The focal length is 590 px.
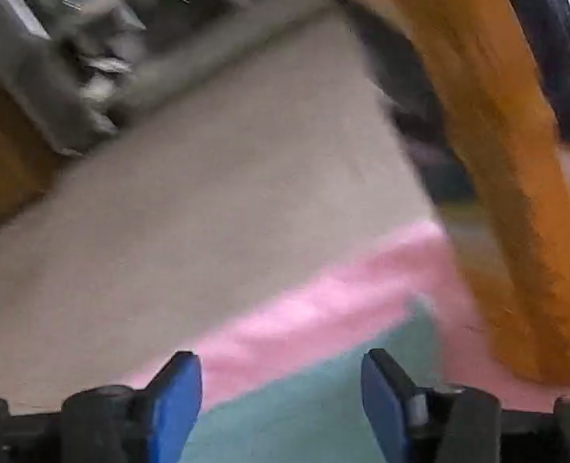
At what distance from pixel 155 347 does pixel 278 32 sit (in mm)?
1396

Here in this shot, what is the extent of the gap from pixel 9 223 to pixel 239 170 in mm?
1182

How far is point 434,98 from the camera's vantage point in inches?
7.19

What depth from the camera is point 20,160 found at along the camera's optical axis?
202.5 centimetres

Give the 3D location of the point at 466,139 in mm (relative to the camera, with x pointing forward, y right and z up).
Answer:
(189, 61, 31)

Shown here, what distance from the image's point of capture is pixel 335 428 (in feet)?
1.00

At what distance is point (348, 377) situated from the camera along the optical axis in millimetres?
328

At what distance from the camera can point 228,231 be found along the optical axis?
132.2 cm

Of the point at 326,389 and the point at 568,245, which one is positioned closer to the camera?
the point at 568,245

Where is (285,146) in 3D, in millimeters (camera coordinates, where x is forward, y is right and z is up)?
(1477, 2, 214)

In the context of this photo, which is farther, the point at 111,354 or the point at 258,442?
the point at 111,354

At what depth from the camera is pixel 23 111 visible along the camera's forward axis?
2.08 metres

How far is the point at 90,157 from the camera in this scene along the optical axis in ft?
7.13

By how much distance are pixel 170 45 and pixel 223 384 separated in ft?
6.21

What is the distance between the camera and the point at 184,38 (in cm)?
202.8

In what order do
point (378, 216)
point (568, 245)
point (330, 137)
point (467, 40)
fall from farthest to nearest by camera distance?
point (330, 137)
point (378, 216)
point (568, 245)
point (467, 40)

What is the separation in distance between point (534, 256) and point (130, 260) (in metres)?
1.34

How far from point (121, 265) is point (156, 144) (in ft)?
1.95

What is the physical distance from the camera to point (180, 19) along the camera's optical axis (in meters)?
2.02

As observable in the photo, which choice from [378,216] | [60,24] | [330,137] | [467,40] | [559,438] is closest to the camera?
[559,438]

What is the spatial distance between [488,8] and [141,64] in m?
2.09

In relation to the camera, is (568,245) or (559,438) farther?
(568,245)

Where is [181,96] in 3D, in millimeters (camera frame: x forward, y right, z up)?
(2136, -387, 503)
